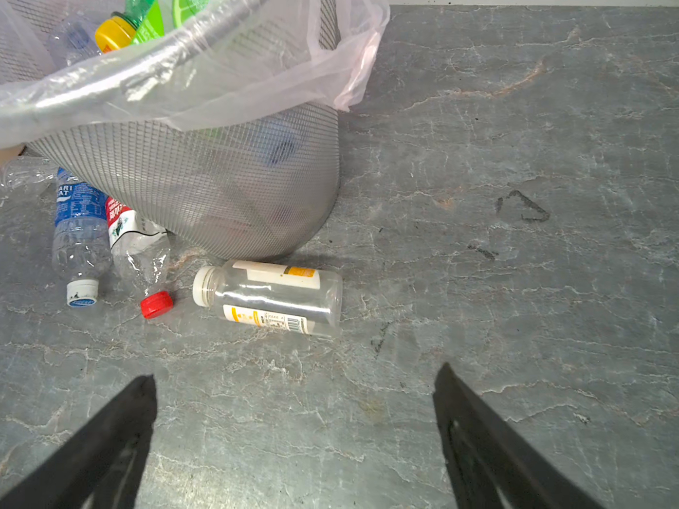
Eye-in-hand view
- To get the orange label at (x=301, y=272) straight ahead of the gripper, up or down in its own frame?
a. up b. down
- b. down
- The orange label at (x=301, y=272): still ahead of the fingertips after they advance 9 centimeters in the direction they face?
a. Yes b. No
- a. Yes
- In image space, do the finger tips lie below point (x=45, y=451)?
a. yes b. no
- b. no
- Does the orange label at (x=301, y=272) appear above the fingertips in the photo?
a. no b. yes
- b. yes
